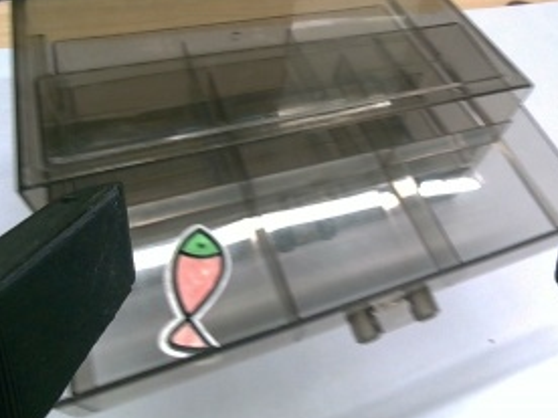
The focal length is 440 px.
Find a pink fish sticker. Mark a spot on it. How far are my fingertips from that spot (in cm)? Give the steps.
Where the fingertips would meet: at (354, 201), depth ≈ 11.2 cm
Pink fish sticker: at (201, 263), depth ≈ 17.4 cm
Forward = object depth - fingertip depth = 17.4 - 11.2 = 6.2 cm
Right of the fingertips ≈ -5.5 cm
Down from the fingertips ≈ 2.6 cm
Straight-line distance = sqrt(forward^2 + right^2 + down^2) = sqrt(6.2^2 + (-5.5)^2 + 2.6^2) = 8.7 cm
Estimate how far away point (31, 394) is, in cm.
6.2
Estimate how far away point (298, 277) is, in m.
0.258
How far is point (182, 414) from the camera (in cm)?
21.0
